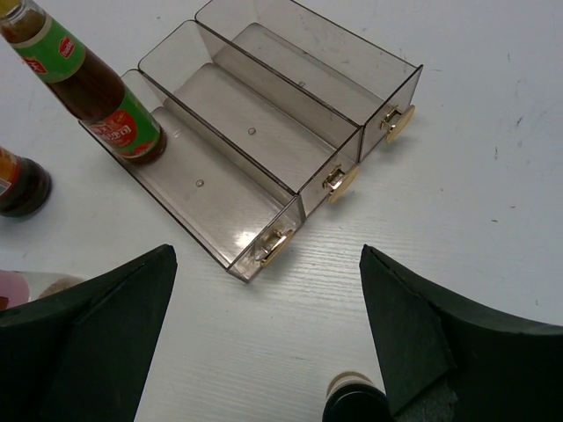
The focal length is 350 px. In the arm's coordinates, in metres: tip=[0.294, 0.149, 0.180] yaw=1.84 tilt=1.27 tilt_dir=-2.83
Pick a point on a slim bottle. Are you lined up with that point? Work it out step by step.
Slim bottle: at (92, 92)
Spot straight below the gripper: (302, 305)
Error right in the image ≈ -0.155 m
Error up in the image ≈ 0.153 m
Image right, in the arm's axes = (cos(yaw), sin(yaw)) = (cos(1.84), sin(1.84)) = (-0.266, 0.964)
Image up, in the arm's axes = (-sin(yaw), cos(yaw)) = (-0.964, -0.266)
Move = error right × image right + error up × image up = -0.155 × (-0.266, 0.964) + 0.153 × (-0.964, -0.266) = (-0.106, -0.190) m
Target = tip + move = (0.294, 0.149) + (-0.106, -0.190) = (0.188, -0.041) m
Length of the move = √((-0.106)² + (-0.190)²) = 0.218 m
Lined up (within 0.02 m)? 0.218 ≥ 0.02, so no
